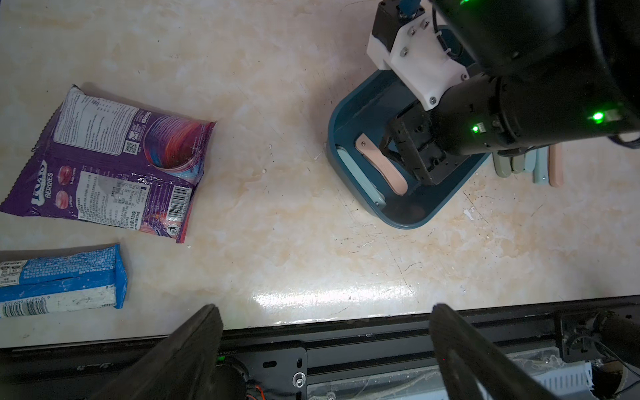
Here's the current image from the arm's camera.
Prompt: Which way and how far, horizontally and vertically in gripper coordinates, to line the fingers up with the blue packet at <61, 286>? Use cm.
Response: The gripper should go 25.6cm to the left and 8.7cm down.

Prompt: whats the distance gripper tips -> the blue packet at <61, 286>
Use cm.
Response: The gap is 28.7cm.

